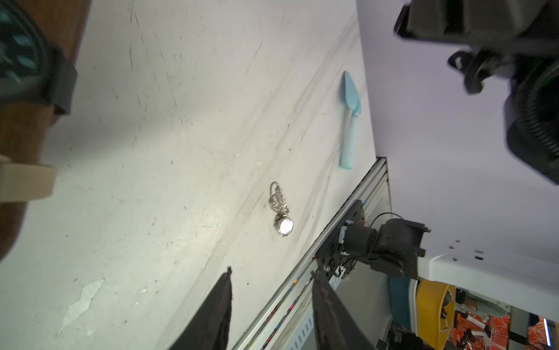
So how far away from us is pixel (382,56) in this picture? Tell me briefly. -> Close to 19.9 inches.
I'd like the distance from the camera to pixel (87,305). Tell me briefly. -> Looks like 6.1 inches.
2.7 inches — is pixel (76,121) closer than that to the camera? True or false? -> false
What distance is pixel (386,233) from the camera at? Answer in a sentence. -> Its depth is about 14.0 inches.
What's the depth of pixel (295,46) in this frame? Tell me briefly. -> Approximately 12.3 inches.
